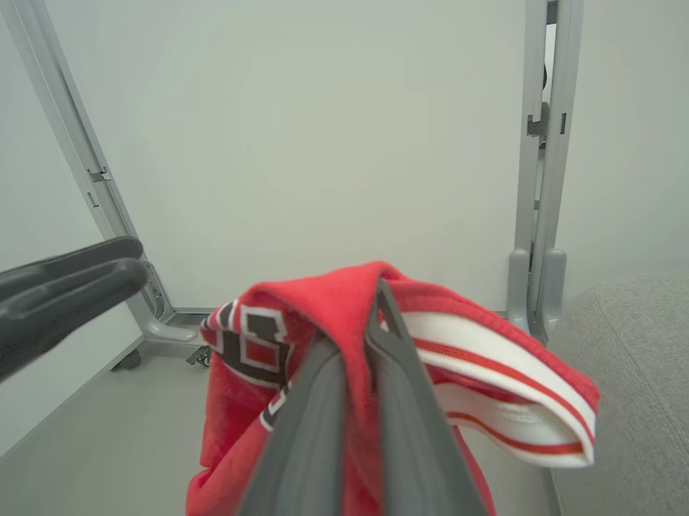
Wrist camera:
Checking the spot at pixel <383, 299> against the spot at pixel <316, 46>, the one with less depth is the spot at pixel <383, 299>.
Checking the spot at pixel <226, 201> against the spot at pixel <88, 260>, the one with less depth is the spot at pixel <88, 260>.
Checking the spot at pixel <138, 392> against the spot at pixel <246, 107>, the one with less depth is the spot at pixel <246, 107>.
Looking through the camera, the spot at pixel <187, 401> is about 81 cm away.
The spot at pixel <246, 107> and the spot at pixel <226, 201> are 22 cm apart.
